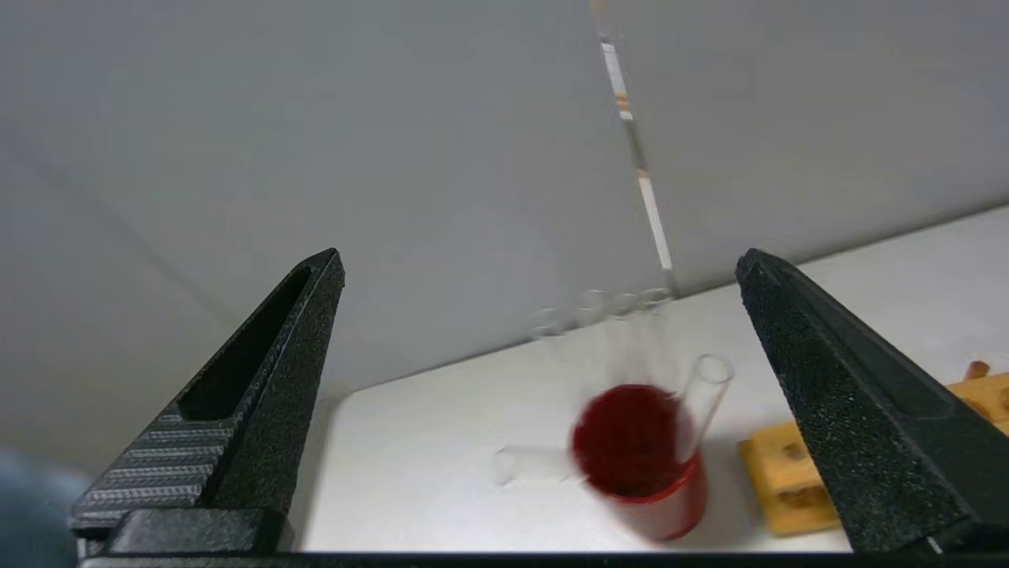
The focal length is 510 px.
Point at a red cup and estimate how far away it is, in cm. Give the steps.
Position in the image: (632, 468)
Endpoints: (608, 389), (672, 539)
Size in the image = √((672 − 608)² + (539 − 389)²) = 163 px
True size ≈ 10.9 cm
Distance from the camera = focal length × true size ÷ size in the image = 510 × 10.9 ÷ 163 = 34.1 cm
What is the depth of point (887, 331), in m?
0.391
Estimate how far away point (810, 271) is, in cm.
45.4
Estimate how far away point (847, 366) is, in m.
0.083
